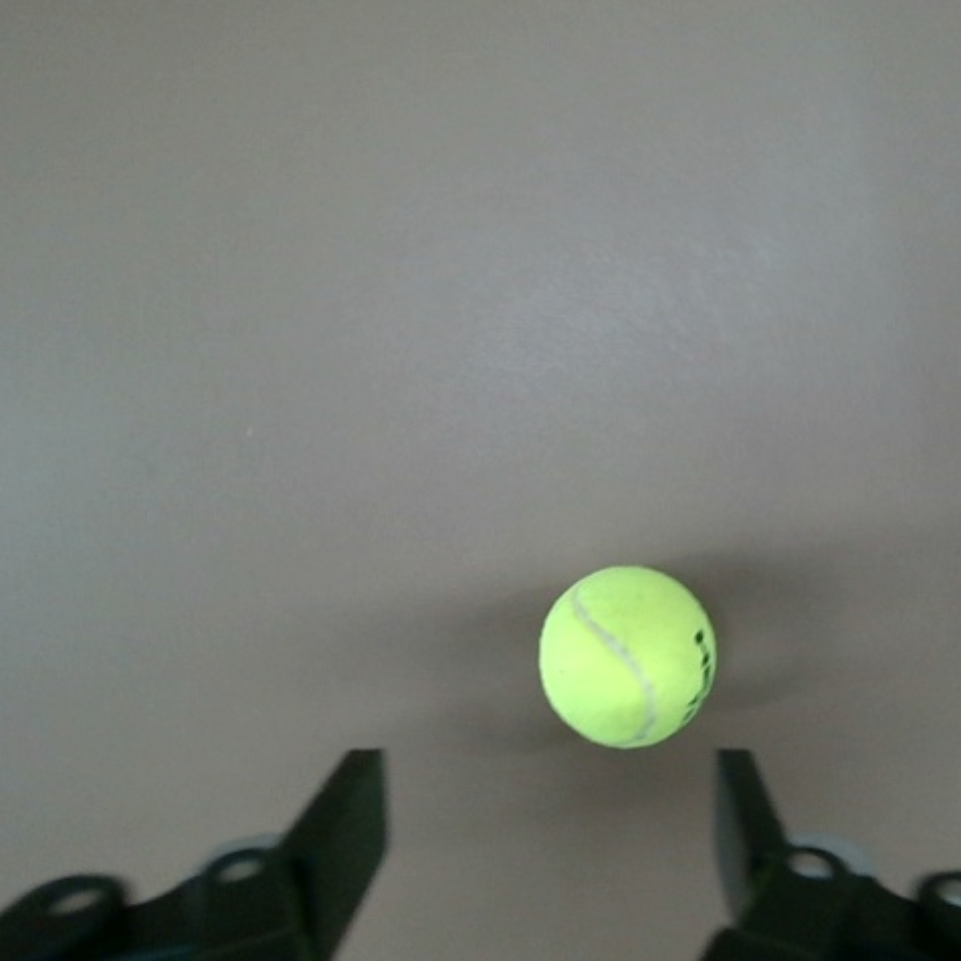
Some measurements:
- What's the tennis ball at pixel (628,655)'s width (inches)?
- ~2.6 inches
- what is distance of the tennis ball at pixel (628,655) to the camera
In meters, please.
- ~0.261 meters
